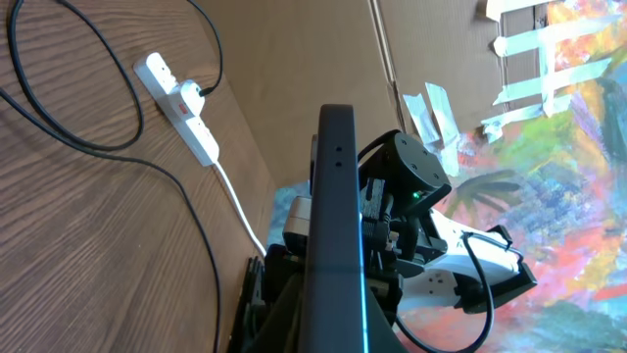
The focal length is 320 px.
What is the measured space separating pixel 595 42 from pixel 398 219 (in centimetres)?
101.6

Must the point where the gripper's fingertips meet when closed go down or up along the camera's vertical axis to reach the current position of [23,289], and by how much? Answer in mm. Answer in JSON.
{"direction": "down", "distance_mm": 53}

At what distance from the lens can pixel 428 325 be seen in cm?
140.6

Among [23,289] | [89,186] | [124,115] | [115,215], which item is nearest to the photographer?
[23,289]

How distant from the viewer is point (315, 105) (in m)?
0.936

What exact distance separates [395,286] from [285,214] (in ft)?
2.994

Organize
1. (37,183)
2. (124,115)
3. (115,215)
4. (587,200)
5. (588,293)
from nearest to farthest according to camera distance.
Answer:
(37,183) → (115,215) → (124,115) → (587,200) → (588,293)

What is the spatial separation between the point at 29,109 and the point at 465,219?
1.206m

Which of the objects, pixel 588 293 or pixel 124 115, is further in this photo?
pixel 588 293

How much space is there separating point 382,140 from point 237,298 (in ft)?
1.428

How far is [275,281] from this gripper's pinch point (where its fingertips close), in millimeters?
131

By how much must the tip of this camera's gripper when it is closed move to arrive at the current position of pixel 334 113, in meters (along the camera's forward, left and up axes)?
(0.016, -0.008, 0.056)

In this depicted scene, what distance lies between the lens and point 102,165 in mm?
358

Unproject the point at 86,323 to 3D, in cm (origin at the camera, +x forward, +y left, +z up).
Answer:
(28.4, 20.6, -13.1)

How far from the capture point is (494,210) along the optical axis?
1.142m

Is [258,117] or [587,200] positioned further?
[587,200]

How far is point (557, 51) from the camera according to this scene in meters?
0.889

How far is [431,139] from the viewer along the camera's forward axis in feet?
3.286

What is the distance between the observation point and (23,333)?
0.235 meters

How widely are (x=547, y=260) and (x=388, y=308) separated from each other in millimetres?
1373

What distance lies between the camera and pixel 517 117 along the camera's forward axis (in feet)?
3.209

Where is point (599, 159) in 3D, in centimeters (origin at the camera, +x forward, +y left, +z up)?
(105.3, -95.2, 6.1)

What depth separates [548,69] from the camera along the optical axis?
0.911m

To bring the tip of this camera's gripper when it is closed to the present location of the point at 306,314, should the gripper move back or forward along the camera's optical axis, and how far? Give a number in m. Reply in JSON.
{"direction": "back", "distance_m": 0.036}

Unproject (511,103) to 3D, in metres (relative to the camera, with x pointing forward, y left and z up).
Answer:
(0.957, -0.598, 0.225)

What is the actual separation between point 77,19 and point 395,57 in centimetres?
72.6

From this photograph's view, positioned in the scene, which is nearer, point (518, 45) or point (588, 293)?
point (518, 45)
